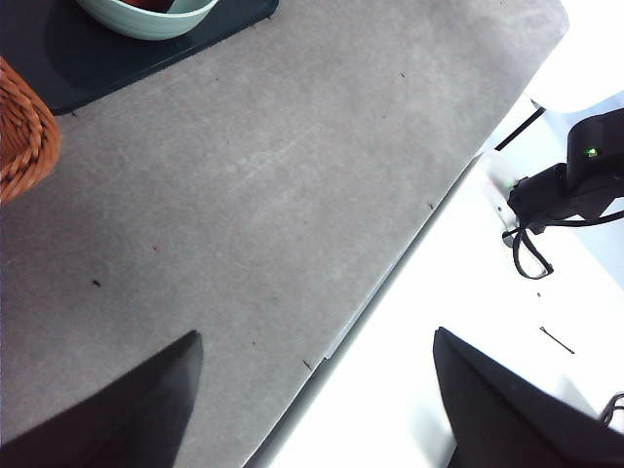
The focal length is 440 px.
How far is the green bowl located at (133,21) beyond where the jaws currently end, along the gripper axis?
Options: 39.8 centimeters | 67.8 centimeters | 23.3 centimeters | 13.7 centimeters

23.3 centimeters

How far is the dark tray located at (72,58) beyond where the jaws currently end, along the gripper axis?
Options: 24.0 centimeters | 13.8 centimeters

24.0 centimeters

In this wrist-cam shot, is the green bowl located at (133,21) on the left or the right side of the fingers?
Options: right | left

left

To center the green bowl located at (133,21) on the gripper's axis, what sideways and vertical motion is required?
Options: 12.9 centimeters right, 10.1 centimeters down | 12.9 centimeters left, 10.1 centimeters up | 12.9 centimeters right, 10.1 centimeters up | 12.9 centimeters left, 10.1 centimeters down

12.9 centimeters left, 10.1 centimeters up

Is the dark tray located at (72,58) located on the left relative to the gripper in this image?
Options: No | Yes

Yes

